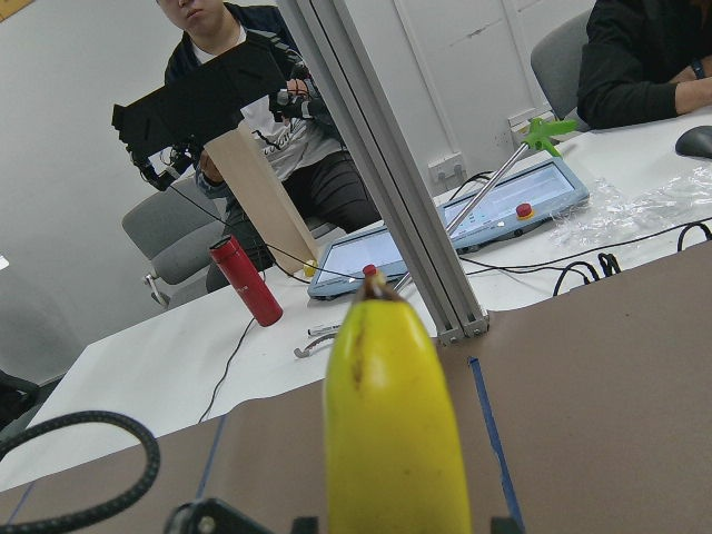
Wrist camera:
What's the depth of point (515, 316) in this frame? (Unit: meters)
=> 0.683
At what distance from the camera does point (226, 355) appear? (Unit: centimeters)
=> 117.0
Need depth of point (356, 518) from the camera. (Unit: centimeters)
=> 12.6
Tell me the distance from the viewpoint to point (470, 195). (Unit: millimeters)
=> 1217
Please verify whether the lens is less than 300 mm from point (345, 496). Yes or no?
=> yes
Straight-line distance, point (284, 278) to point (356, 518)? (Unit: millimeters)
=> 1251
